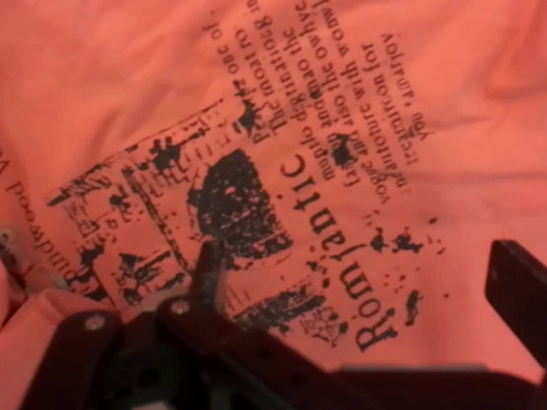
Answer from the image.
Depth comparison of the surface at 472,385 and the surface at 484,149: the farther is the surface at 484,149.
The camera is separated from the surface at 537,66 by 207 millimetres.
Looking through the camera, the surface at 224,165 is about 210 millimetres away.
